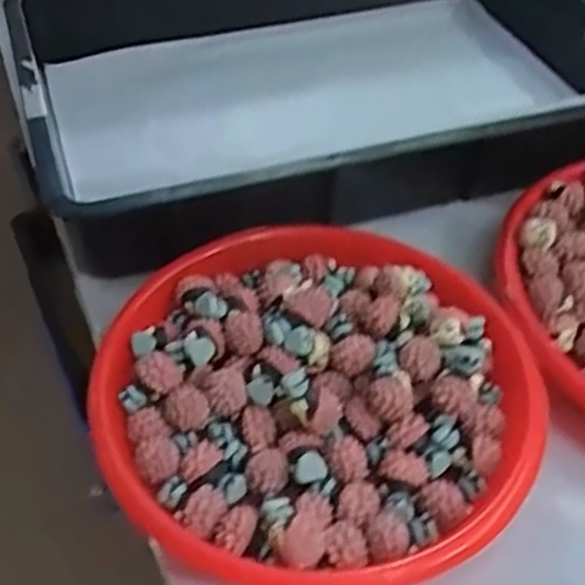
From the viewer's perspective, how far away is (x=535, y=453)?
31.4cm

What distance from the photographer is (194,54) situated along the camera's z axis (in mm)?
563

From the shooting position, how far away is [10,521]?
1.105 meters

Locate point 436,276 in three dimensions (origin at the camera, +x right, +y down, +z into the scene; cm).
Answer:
(7.5, -0.9, 38.9)

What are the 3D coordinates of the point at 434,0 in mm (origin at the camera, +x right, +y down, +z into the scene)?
(118, -243, 625)

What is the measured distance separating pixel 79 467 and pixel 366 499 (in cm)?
88.9

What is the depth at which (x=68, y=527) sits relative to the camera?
1.088 metres

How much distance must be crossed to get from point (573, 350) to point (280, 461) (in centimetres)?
16.2

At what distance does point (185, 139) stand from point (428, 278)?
0.203 metres

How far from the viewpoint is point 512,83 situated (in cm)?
57.0

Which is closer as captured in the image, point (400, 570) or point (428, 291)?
point (400, 570)

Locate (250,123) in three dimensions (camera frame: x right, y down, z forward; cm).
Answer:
(-3.0, -11.7, 51.7)

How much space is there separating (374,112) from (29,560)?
2.873 feet

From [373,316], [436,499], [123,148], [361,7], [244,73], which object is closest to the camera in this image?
[436,499]

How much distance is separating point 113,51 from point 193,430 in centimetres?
33.7

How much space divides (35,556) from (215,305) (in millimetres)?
891

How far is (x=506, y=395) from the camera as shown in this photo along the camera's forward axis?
13.50 inches

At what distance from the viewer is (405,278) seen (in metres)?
0.375

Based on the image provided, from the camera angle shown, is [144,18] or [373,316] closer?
[373,316]

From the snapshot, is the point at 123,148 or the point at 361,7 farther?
the point at 361,7

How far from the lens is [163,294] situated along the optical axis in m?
0.373

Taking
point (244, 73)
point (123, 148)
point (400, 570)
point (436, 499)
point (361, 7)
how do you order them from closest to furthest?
point (400, 570) → point (436, 499) → point (123, 148) → point (244, 73) → point (361, 7)

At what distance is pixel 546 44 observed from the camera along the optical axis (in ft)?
1.840
